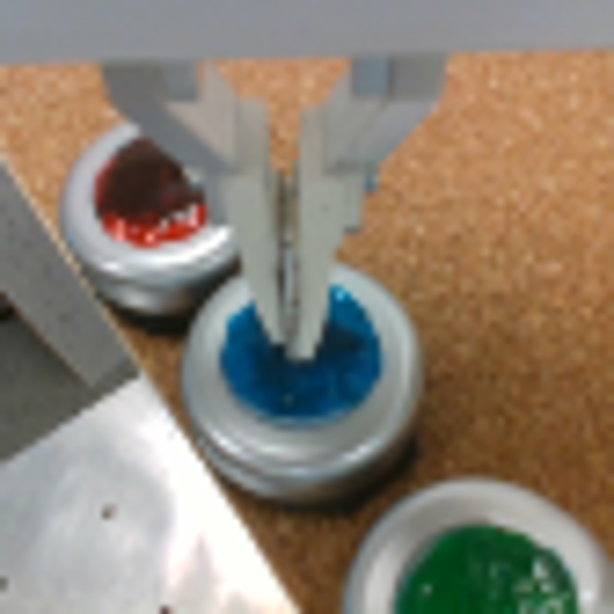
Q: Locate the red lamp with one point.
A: (149, 201)
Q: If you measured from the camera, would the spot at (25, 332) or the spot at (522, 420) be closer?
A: The spot at (522, 420).
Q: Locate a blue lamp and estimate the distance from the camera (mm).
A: (303, 376), 198 mm
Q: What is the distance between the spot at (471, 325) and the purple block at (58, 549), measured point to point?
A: This photo doesn't show any purple block.
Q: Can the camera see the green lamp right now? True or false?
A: True.
